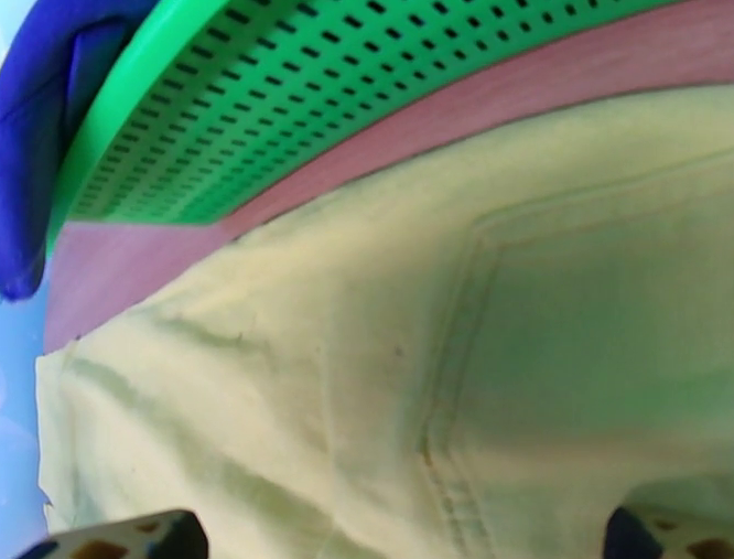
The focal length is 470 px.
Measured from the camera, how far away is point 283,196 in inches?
7.83

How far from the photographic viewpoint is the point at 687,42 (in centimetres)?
9.5

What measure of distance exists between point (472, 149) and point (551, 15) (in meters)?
0.051

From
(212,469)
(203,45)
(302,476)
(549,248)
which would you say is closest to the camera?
(203,45)

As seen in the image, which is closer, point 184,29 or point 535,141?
point 184,29

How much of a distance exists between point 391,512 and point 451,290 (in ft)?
0.227

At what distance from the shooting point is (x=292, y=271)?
7.22 inches

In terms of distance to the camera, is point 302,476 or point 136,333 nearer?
point 302,476

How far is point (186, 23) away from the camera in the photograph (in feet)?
0.235

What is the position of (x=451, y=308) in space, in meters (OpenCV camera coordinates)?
(0.024, 0.008, 0.132)

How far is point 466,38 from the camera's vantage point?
0.114 m

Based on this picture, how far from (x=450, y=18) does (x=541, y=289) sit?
7.6cm

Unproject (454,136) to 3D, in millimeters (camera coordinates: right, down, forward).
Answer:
(28, -47, 144)

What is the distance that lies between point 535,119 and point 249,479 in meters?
0.171

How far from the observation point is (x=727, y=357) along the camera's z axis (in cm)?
8.0

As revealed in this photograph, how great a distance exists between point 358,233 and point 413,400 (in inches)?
2.45

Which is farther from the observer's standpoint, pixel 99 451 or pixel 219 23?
pixel 99 451

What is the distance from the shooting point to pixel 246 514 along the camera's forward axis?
0.170 meters

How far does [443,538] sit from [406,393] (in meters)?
0.045

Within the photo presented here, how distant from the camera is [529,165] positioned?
125mm

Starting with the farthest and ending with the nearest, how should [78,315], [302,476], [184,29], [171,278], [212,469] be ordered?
[78,315] > [171,278] > [212,469] > [302,476] > [184,29]

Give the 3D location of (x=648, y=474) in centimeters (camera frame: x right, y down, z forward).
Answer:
(6.5, 4.5, 8.6)

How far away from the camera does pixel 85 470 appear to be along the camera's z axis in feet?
1.164
